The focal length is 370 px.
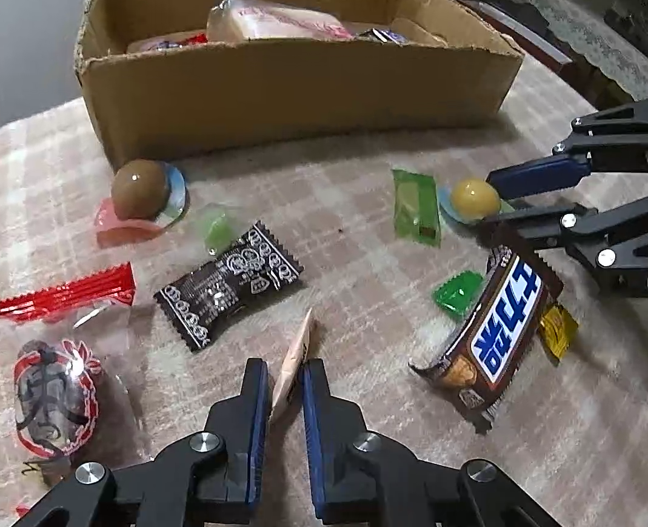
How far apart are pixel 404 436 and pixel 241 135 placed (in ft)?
0.496

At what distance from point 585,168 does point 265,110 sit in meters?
0.163

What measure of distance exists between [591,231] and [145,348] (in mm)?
176

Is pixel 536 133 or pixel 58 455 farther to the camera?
pixel 536 133

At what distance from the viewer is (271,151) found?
0.609 feet

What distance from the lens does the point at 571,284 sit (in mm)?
172

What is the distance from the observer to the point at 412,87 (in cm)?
18.1

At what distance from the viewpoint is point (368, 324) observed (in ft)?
0.468

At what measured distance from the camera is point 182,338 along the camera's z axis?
0.126m

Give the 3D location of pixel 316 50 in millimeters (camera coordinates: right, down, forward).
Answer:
(-1, -91, 142)

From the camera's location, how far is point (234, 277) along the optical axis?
133 mm

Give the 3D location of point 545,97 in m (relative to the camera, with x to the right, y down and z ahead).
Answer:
(0.234, -0.171, 0.310)

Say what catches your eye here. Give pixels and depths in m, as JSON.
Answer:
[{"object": "thin pale-pink sachet", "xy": [294, 365], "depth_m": 0.122}, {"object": "dark jujube pack", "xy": [54, 404], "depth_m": 0.080}, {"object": "small green candy", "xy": [459, 292], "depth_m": 0.154}, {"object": "yellow candy", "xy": [559, 328], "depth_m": 0.147}]

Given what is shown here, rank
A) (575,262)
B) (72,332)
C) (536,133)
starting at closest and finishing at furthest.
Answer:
(72,332) < (575,262) < (536,133)

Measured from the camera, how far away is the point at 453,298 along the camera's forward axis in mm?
152

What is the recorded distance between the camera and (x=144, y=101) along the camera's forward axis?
13.2 cm

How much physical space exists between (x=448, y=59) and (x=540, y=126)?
6.15 inches

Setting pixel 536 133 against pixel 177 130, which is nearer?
pixel 177 130
